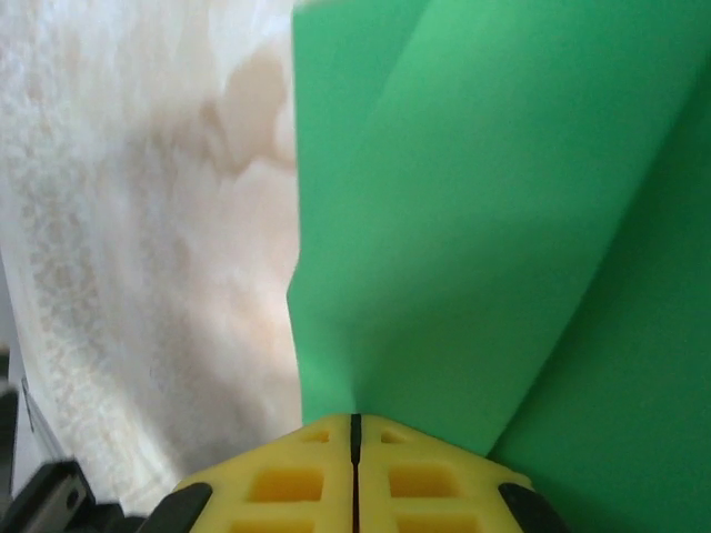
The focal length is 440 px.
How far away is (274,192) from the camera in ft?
0.339

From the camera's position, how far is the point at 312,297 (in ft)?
0.331

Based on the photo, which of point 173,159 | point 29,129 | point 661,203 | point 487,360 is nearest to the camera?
point 661,203

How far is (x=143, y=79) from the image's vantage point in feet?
0.470

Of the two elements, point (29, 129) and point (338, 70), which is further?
point (29, 129)

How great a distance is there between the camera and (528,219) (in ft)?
0.205

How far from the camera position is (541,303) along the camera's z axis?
6.4cm

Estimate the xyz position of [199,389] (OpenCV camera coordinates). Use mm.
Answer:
(-56, 43, 157)

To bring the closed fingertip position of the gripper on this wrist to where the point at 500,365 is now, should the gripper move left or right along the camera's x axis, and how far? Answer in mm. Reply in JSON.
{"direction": "right", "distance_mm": 23}

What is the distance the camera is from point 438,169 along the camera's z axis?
0.233ft

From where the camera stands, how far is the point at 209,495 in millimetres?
60

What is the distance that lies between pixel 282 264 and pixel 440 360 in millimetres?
47

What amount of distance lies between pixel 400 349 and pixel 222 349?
7.4 centimetres

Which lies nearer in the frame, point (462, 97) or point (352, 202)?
point (462, 97)

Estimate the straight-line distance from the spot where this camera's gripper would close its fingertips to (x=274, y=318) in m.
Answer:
0.037

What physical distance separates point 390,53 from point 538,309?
0.048 metres

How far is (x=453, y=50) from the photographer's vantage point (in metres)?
0.064

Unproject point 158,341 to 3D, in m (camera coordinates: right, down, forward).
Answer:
(-0.081, 0.029, 0.178)

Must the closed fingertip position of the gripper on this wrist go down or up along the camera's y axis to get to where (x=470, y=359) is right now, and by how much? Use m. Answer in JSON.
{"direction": "up", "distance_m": 0.020}

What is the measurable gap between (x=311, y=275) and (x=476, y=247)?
1.65 inches

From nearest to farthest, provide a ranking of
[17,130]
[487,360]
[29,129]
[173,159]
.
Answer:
1. [487,360]
2. [173,159]
3. [29,129]
4. [17,130]

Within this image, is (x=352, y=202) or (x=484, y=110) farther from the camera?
(x=352, y=202)

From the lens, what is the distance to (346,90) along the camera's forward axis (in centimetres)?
8.2

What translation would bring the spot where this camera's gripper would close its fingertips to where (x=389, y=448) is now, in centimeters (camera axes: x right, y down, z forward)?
(0.5, -0.5, -1.9)

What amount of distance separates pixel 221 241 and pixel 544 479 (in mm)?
98

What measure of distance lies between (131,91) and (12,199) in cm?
30.4

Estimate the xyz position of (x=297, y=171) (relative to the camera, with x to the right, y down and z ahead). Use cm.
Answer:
(-1.3, -2.2, 9.6)
